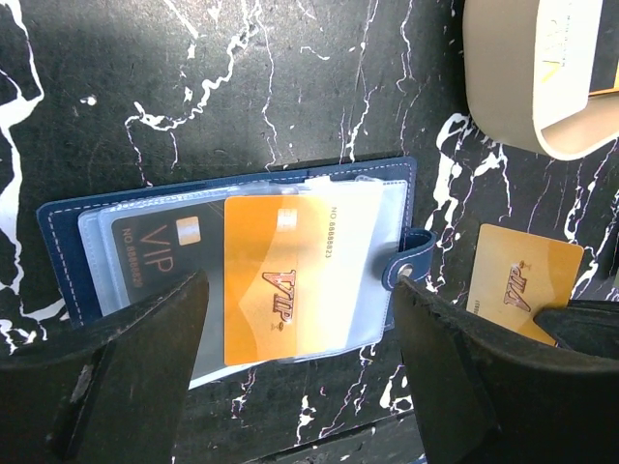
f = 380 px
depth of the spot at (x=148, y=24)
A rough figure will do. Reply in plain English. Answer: The z-distance from the camera to the spot at (x=148, y=24) is 12 cm.
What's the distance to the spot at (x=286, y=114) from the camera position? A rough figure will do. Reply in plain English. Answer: The distance from the camera to the spot at (x=286, y=114) is 15 cm.
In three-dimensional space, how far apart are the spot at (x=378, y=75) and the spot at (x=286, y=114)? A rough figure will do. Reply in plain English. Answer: Taking depth into account, the spot at (x=378, y=75) and the spot at (x=286, y=114) are 5 cm apart.
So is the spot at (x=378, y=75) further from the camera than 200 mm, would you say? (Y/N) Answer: N
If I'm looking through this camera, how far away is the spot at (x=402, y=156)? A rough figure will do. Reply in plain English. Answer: The spot at (x=402, y=156) has a depth from the camera of 19 cm.
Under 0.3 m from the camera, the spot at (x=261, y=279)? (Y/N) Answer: Y
